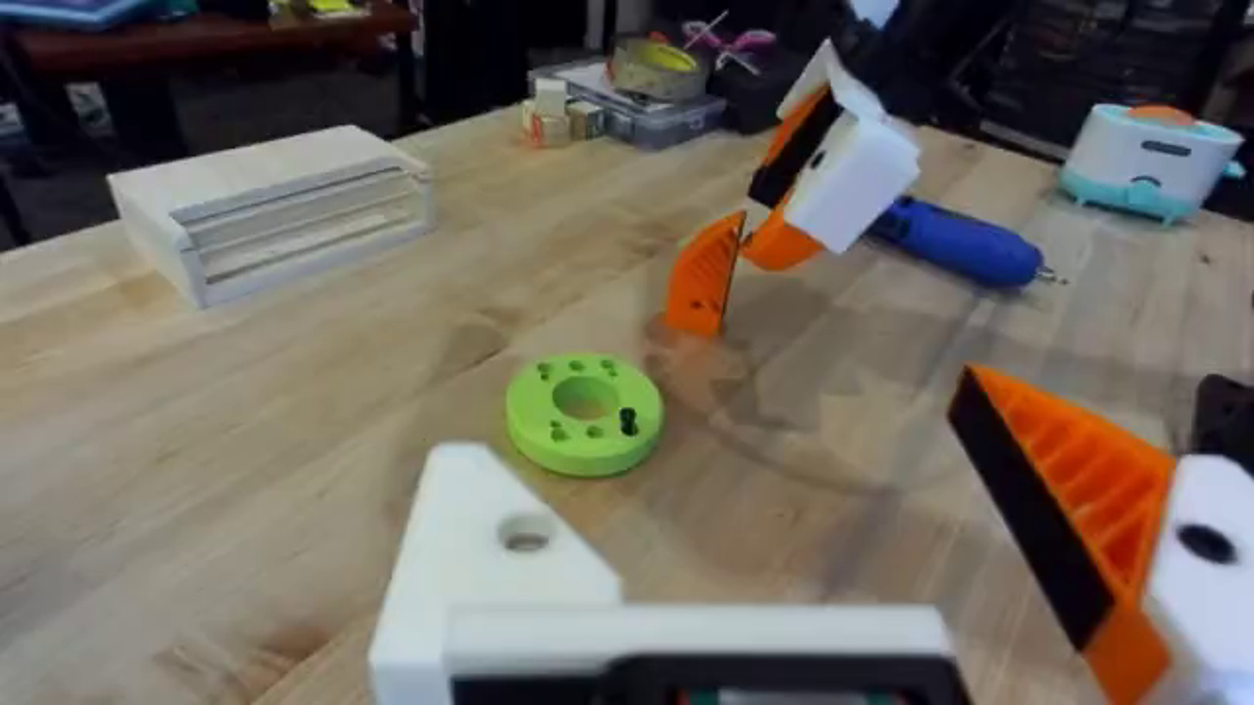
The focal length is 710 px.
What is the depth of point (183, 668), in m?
0.28
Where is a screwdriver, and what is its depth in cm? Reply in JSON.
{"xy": [968, 245], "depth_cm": 57.8}
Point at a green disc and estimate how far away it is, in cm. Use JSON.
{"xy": [580, 398], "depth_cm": 42.0}
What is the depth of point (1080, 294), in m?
0.59
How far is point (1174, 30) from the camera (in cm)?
132.1
